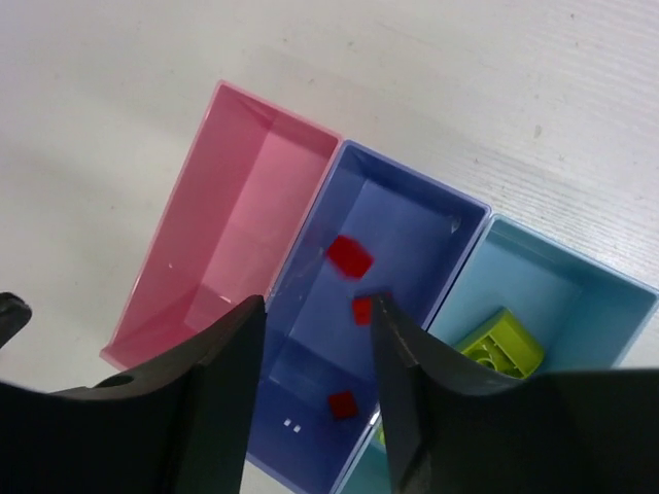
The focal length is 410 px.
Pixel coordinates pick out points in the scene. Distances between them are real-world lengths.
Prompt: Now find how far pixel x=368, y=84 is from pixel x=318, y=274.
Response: 12.5 cm

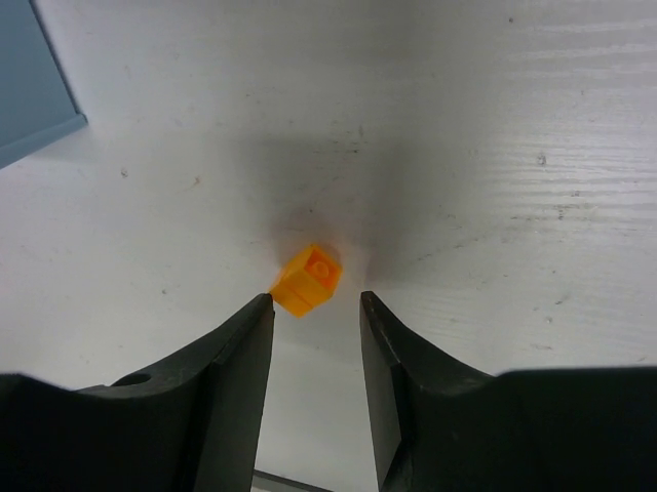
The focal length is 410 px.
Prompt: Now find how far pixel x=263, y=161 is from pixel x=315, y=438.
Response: 18.2 cm

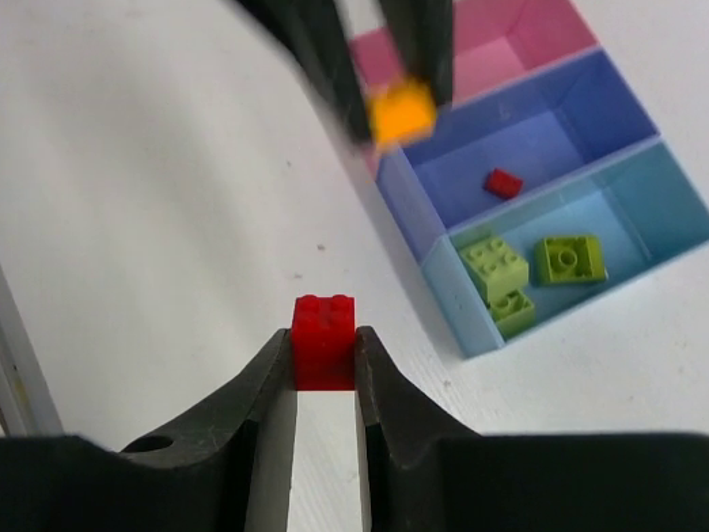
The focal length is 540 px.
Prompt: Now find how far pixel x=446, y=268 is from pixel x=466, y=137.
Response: 12.2 cm

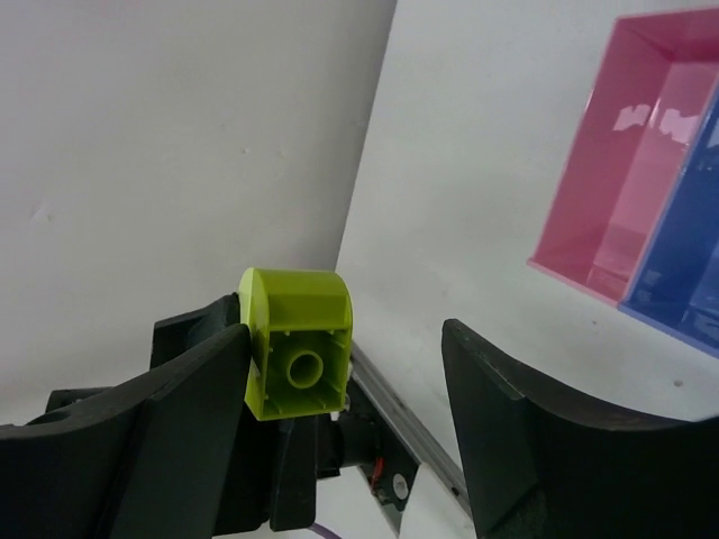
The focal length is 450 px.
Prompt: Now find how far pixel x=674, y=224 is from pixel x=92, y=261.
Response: 70.9 cm

